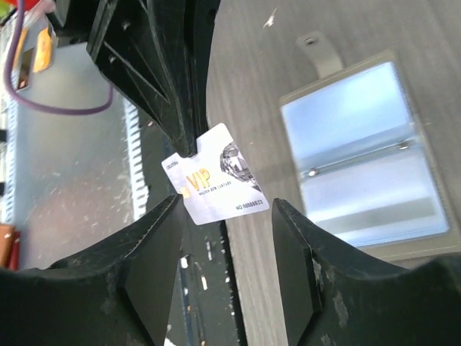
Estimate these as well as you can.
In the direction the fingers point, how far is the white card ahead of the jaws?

3.8 centimetres along the approach axis.

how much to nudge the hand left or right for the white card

Just about 0.8 centimetres to the left.

